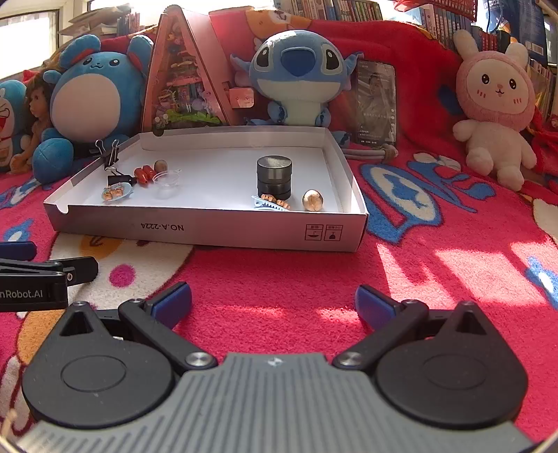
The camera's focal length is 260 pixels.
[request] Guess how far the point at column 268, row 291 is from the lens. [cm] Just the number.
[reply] 16.4
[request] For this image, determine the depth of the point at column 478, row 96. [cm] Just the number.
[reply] 30.3
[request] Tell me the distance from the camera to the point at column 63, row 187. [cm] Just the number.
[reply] 21.3
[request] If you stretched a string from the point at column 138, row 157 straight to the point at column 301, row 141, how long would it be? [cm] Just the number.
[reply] 24.9
